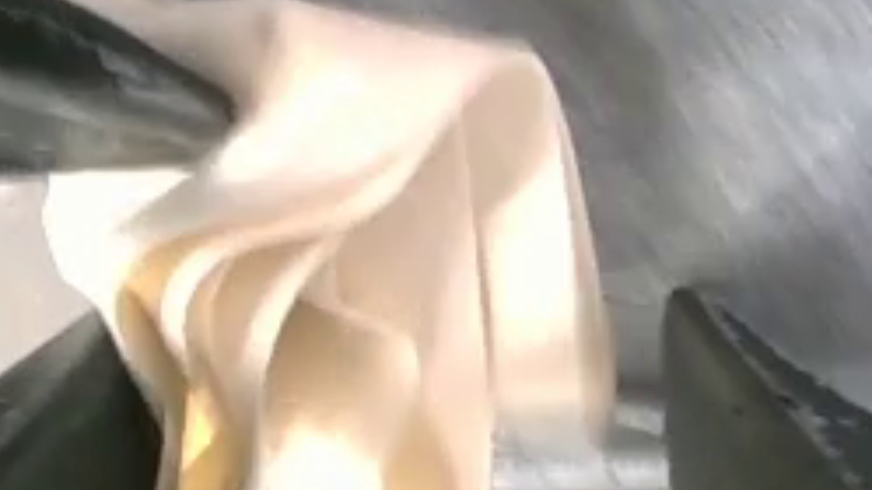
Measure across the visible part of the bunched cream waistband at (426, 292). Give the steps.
Real span ≈ 4.8 cm
Opposite edges: (119, 348), (594, 263)
Span in pixels = sqrt((594 - 119)^2 + (348 - 263)^2) = 483 px
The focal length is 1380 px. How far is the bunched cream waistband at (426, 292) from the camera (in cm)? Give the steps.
Depth = focal length * real span / span in pixels = 1380 * 4.8 / 483 = 13.7 cm
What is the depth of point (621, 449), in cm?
15.6
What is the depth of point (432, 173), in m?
0.134
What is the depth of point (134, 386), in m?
0.128
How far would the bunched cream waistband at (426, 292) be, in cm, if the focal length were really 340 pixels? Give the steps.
Depth = focal length * real span / span in pixels = 340 * 4.8 / 483 = 3.4 cm
